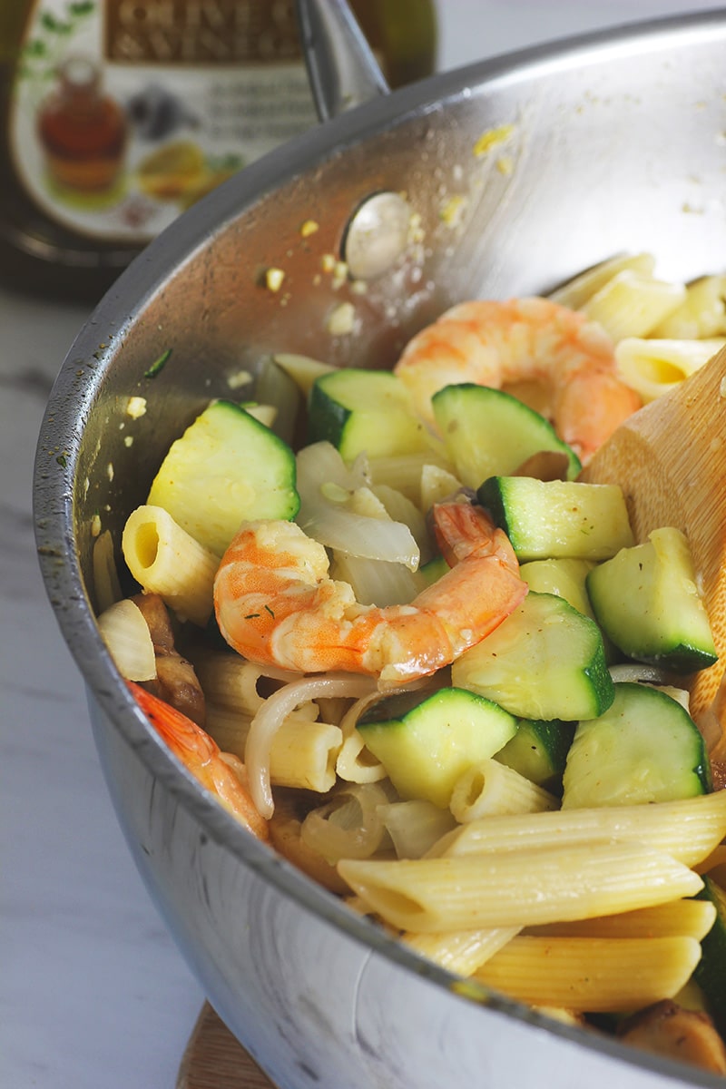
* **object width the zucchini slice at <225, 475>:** 2.4 cm
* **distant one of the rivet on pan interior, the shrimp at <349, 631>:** the rivet on pan interior
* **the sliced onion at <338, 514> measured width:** 1.2 cm
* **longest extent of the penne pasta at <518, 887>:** 4.6 cm
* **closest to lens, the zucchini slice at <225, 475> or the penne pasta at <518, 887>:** the penne pasta
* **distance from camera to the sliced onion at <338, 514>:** 29.9 cm
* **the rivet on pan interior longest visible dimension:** 1.8 cm
